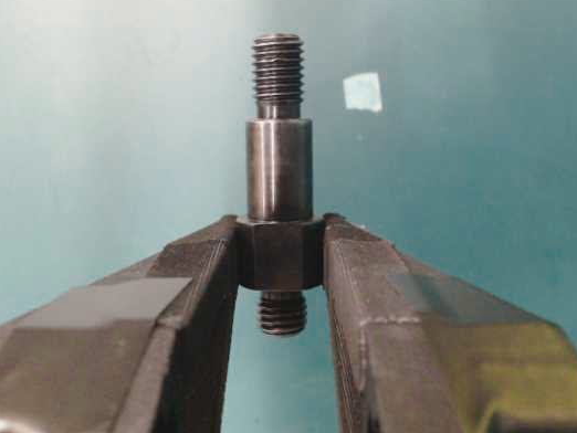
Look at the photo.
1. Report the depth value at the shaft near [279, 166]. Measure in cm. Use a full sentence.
Seen from the camera, the shaft near [279, 166] lies at a depth of 14.8 centimetres.
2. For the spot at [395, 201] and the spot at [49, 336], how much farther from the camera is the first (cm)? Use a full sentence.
Measured from the camera, the spot at [395, 201] sits behind the spot at [49, 336] by 14.1 centimetres.
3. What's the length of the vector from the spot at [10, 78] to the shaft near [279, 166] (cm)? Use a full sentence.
Between the spot at [10, 78] and the shaft near [279, 166], the distance is 14.2 centimetres.
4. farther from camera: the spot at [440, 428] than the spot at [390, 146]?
No
